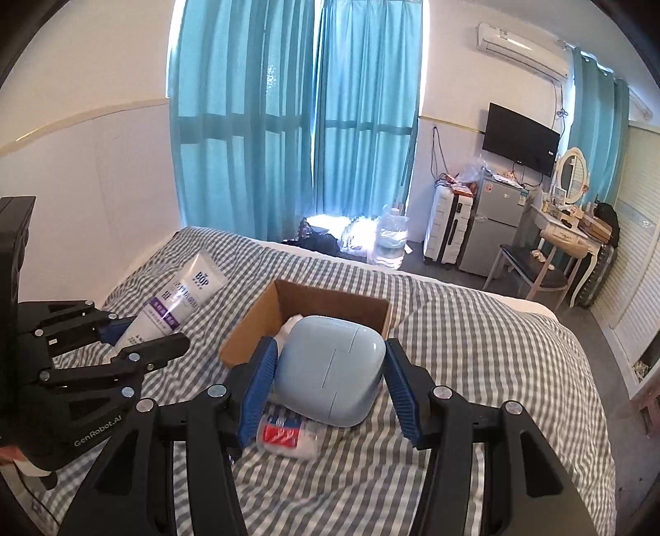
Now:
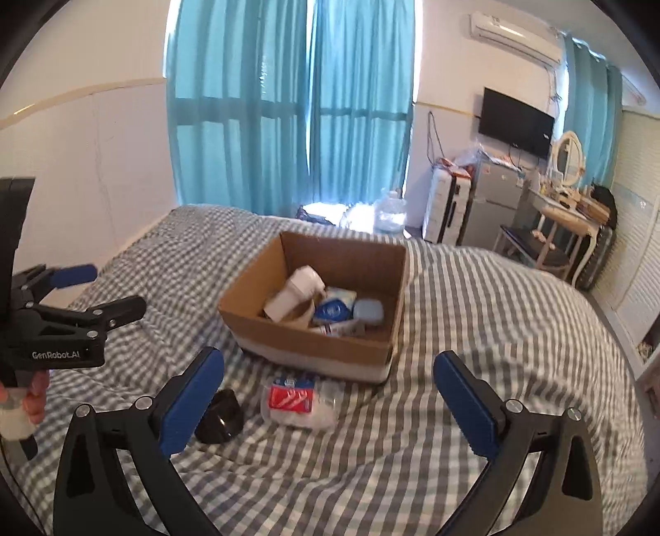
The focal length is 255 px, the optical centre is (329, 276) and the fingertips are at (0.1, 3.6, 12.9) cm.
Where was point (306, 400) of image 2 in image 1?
[293, 438]
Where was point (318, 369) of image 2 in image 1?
[304, 410]
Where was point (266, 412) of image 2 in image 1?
[260, 443]
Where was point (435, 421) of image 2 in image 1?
[399, 461]
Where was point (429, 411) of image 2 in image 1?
[395, 451]
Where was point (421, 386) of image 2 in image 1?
[391, 428]
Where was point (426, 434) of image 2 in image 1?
[388, 471]
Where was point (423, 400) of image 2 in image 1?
[390, 442]
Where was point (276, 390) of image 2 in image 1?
[269, 428]
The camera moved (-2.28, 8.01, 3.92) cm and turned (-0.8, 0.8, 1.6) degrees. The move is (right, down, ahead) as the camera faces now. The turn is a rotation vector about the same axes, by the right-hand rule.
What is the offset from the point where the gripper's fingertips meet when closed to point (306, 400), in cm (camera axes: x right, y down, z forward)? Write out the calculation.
In image 1: (293, 438)
Lens distortion: too large to triangulate
Depth by eye: about 26.4 cm
Right of the camera: about -2.6 cm
Down from the camera: about 14.0 cm
From the fingertips = (right, down, depth) - fingertips = (-2.6, 14.0, 26.4) - (0.1, 3.6, 12.9) = (-2.7, 10.4, 13.5) cm
Would closing now pinch that exact spot? no
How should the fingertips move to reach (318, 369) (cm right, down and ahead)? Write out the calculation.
In image 1: (304, 410)
Lens distortion: too large to triangulate
Depth by eye: about 31.4 cm
Right of the camera: about -1.5 cm
Down from the camera: about 12.0 cm
From the fingertips = (right, down, depth) - fingertips = (-1.5, 12.0, 31.4) - (0.1, 3.6, 12.9) = (-1.6, 8.4, 18.5) cm
Would closing now pinch that exact spot? no
